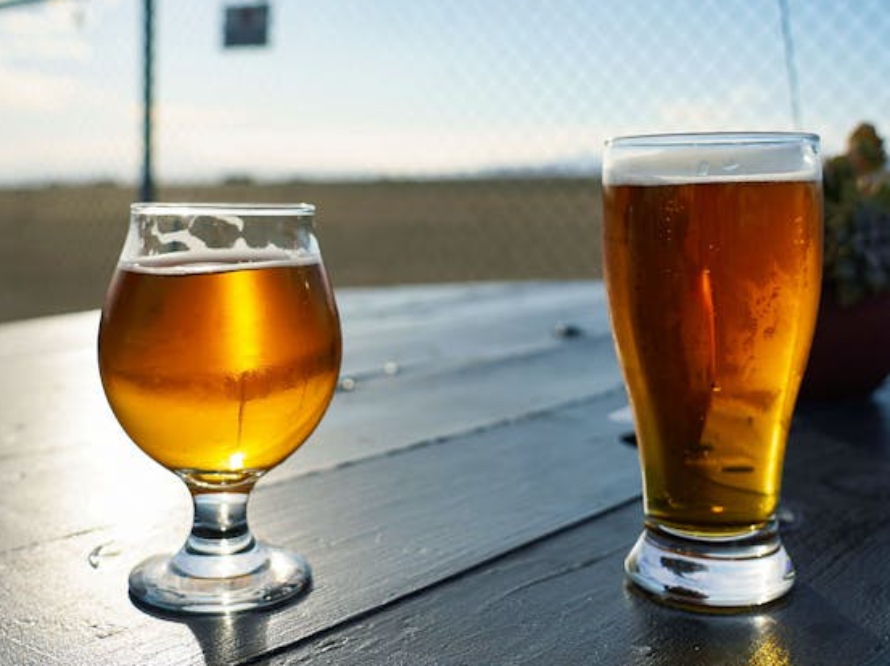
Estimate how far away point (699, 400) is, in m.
0.570
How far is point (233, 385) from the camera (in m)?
0.567
